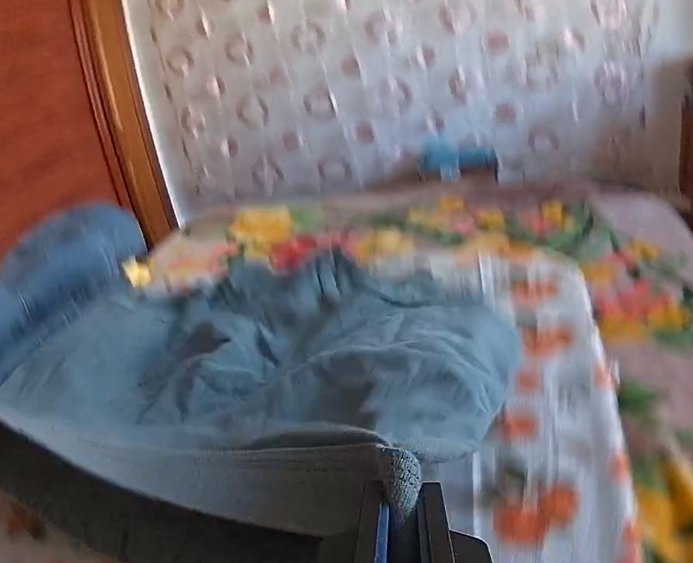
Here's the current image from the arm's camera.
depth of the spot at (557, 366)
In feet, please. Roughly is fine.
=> 1 ft
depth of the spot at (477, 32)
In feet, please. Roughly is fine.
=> 6 ft
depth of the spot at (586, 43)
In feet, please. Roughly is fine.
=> 5 ft
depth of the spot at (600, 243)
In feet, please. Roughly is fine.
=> 3 ft
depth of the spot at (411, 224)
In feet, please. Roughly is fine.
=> 4 ft
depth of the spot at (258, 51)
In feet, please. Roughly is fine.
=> 6 ft
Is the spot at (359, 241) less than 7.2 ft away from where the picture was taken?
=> yes
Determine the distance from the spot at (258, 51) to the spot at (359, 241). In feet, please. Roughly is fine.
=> 4 ft
